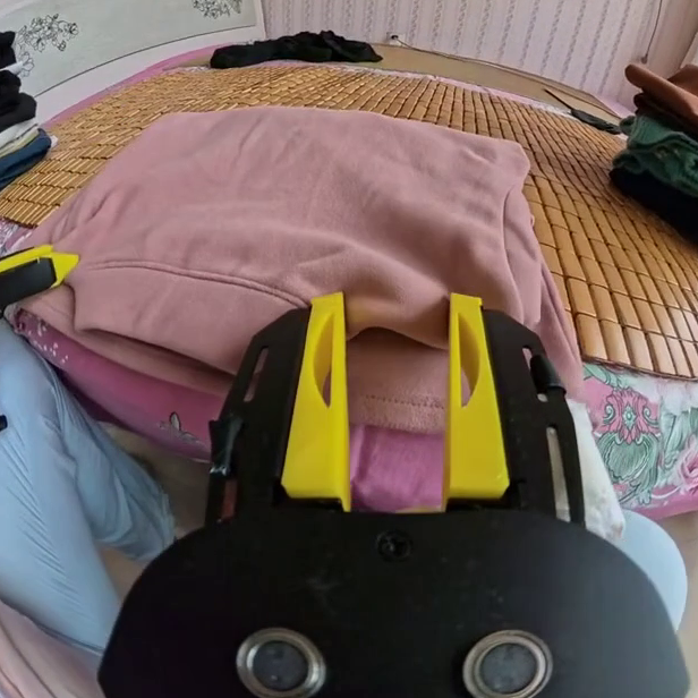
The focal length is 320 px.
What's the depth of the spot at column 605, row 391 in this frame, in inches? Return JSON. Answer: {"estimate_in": 6.6}
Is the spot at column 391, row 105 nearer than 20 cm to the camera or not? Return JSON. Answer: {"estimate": false}
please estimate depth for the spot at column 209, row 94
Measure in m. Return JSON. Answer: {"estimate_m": 0.520}
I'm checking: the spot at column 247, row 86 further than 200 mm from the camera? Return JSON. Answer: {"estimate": true}
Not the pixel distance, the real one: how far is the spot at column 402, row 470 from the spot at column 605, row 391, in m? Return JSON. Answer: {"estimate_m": 0.144}
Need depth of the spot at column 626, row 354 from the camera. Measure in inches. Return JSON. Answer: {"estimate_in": 6.9}
